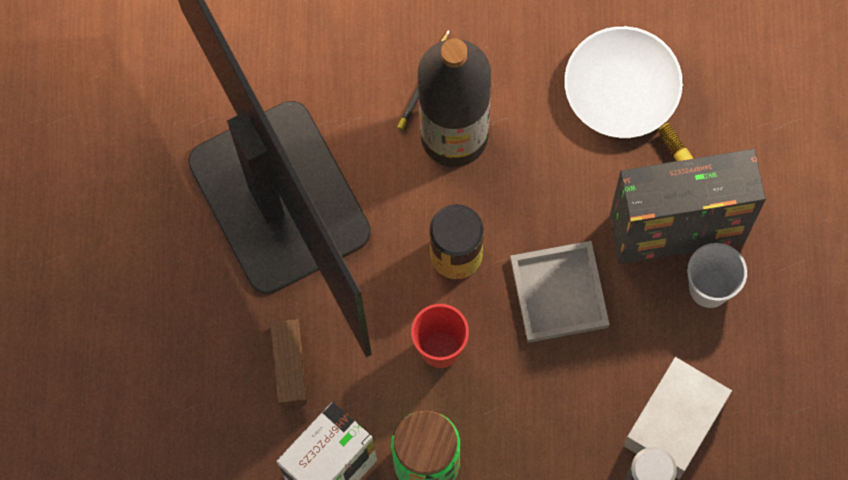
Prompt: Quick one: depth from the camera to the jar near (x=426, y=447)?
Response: approx. 257 centimetres

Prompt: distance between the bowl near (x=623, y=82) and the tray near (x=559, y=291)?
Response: approx. 29 centimetres

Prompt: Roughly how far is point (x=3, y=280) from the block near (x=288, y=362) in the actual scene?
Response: approx. 38 centimetres

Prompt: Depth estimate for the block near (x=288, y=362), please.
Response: approx. 272 centimetres

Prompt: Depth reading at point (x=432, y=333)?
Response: approx. 275 centimetres

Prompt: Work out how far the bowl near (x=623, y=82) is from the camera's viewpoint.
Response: approx. 283 centimetres

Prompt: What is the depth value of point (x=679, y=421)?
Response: approx. 265 centimetres

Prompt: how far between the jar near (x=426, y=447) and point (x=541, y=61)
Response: approx. 57 centimetres

